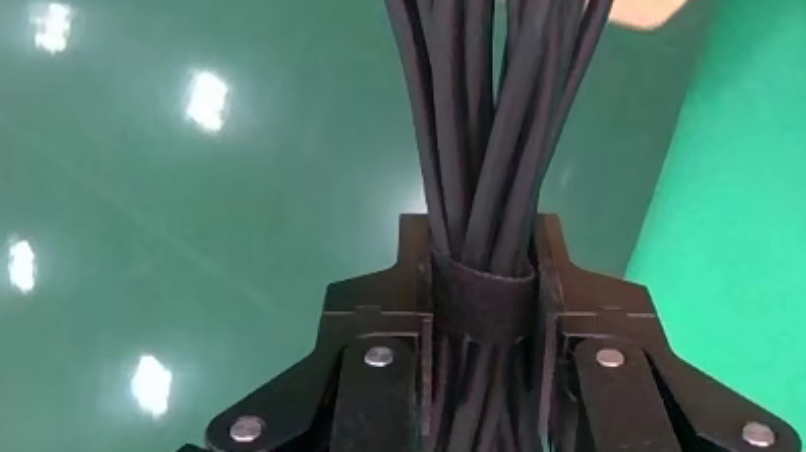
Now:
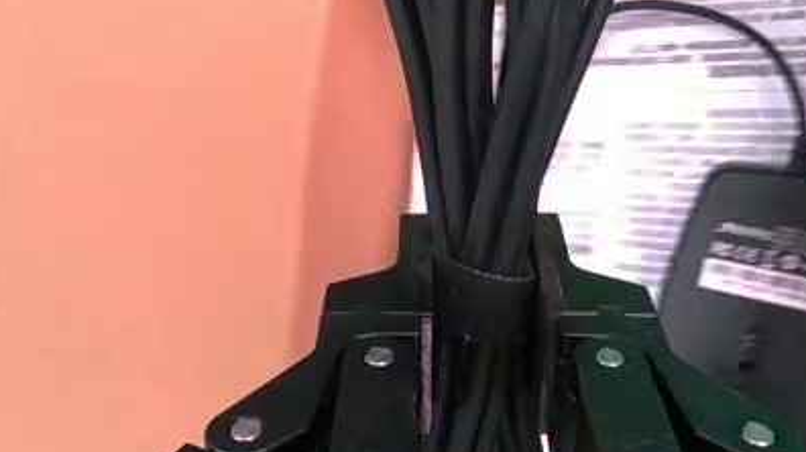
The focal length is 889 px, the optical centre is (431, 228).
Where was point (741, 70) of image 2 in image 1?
out of view
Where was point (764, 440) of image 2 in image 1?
on the gripper
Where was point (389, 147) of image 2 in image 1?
out of view
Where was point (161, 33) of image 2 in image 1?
out of view
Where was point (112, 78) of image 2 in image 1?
out of view
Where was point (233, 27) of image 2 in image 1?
out of view
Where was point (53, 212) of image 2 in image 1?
out of view
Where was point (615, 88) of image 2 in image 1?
out of view
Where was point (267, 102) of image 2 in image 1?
out of view
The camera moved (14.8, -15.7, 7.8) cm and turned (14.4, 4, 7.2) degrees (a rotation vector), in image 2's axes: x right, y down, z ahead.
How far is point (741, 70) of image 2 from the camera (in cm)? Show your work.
Same point in image 1: out of view, so can't triangulate
Estimated depth ≈ 25.1 cm
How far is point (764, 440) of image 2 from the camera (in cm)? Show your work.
Same point in image 1: it moves with the camera, so can't triangulate
Estimated depth ≈ 10.8 cm
